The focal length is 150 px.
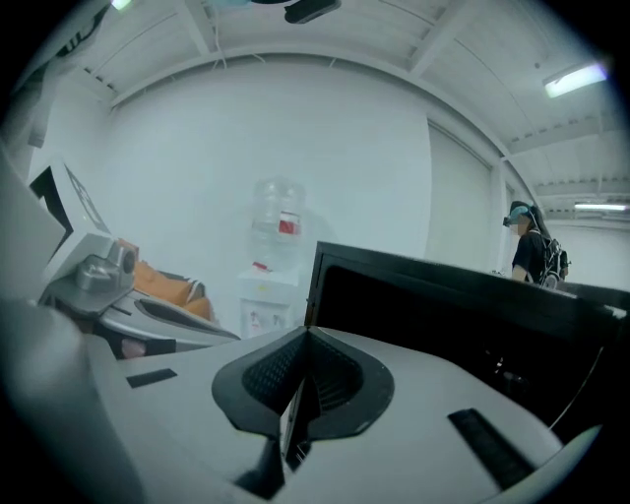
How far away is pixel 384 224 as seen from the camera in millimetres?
978

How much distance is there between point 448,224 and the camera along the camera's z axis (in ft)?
3.855

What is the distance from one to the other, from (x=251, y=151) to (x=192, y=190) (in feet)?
1.667

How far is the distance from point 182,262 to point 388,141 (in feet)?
5.878

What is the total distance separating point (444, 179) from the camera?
3.662 ft

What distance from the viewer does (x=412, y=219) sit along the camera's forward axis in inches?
38.90

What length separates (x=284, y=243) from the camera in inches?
27.44

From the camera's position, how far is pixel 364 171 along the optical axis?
919 millimetres

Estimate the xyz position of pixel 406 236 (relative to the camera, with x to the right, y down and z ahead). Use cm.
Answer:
(69.4, -12.4, 100.1)

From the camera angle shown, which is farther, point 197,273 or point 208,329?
point 197,273

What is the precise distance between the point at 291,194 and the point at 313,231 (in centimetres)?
31.6

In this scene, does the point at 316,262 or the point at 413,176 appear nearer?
the point at 316,262

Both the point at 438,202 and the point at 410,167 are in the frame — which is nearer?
the point at 410,167

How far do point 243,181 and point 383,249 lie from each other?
3.492 feet

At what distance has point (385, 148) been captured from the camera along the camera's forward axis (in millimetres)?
903

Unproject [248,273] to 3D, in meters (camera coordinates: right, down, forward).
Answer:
(-0.315, 0.097, 0.691)

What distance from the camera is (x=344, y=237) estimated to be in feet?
3.181
